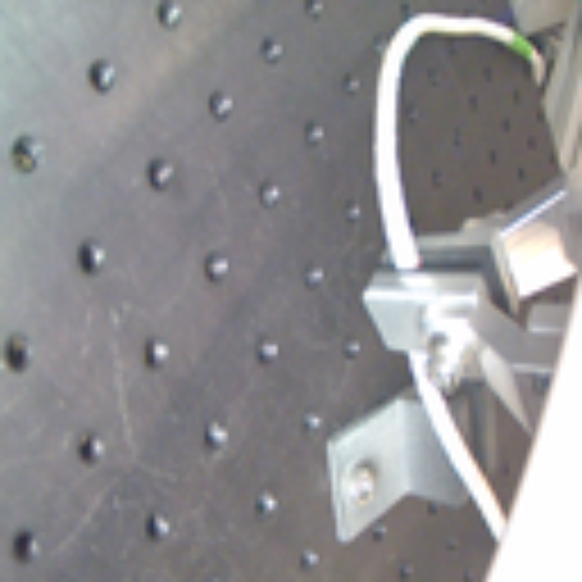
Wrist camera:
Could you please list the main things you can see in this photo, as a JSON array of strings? ["white cable", "dark surface with rows of small dots", "metal brackets", "screws"]
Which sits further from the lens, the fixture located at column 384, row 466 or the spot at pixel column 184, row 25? The fixture located at column 384, row 466 is farther.
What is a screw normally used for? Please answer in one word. Fastening
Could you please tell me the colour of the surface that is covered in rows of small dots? Dark grey
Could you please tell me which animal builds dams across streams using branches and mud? The beaver
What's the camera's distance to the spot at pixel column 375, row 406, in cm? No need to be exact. Close to 17cm.
